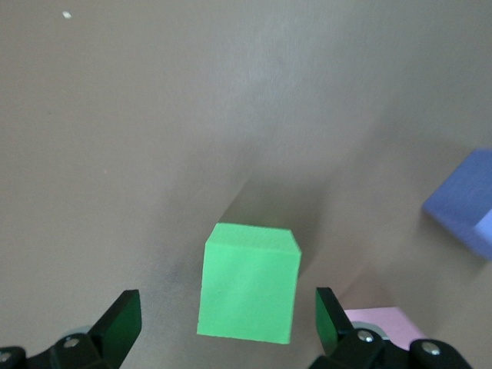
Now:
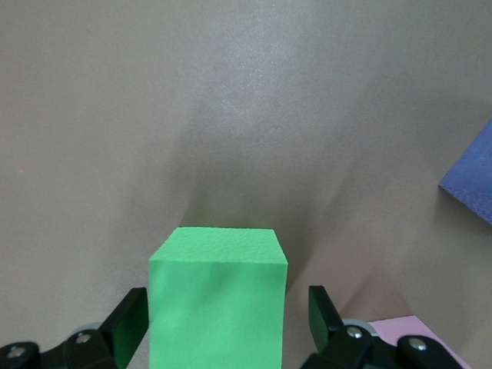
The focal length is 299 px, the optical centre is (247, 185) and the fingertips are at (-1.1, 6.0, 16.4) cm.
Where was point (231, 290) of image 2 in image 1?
[259, 270]
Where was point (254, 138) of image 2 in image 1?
[280, 160]
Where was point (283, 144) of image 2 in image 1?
[302, 165]
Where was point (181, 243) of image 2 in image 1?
[224, 234]
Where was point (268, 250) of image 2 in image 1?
[286, 244]
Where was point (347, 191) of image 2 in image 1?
[348, 205]
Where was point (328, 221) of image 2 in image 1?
[332, 227]
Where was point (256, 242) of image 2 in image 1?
[278, 238]
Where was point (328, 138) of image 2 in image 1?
[337, 164]
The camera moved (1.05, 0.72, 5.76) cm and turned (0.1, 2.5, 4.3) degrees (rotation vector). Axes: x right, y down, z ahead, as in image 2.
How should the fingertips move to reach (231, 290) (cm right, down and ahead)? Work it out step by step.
Same point in image 1: (259, 270)
Lens distortion: small
With the camera's turn undone = (259, 270) rotated by (-0.1, -2.5, -4.3) degrees = (252, 270)
Disparity in x = 252 - 231 = 21 px
Pixels from centre = 252 - 247 = 5 px
Depth = (focal length * move right - pixels from centre * move ahead) / disparity = (299 * 1.05 - 5 * 5.76) / 21 = (313.95 - 28.8) / 21 = 285.15 / 21 = 13.6 cm
Right of the camera = (x - centre x) * depth / focal length = (231 - 247) * 13.6 / 299 = -0.7 cm
Down from the camera = (y - centre y) * depth / focal length = (290 - 185) * 13.6 / 299 = 4.8 cm
Offset = (right, down, depth) - fingertips = (-0.7, 4.8, 13.6) - (-1.1, 6.0, 16.4) = (0.4, -1.2, -2.8) cm
Between the fingers? maybe
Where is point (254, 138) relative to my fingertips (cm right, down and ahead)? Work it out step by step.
Same point in image 1: (280, 160)
Lens distortion: small
With the camera's turn undone = (280, 160) rotated by (-0.1, -2.5, -4.3) degrees = (265, 159)
Disparity in y = 159 - 138 = 21 px
Pixels from centre = 159 - 185 = -26 px
Depth = (focal length * move down - pixels from centre * move ahead) / disparity = (299 * 0.72 - (-26) * 5.76) / 21 = (215.28 - (-149.76)) / 21 = 365.04 / 21 = 17.4 cm
Right of the camera = (x - centre x) * depth / focal length = (254 - 247) * 17.4 / 299 = 0.4 cm
Down from the camera = (y - centre y) * depth / focal length = (138 - 185) * 17.4 / 299 = -2.7 cm
Offset = (right, down, depth) - fingertips = (0.4, -2.7, 17.4) - (-1.1, 6.0, 16.4) = (1.5, -8.7, 1.0) cm
Between the fingers? no
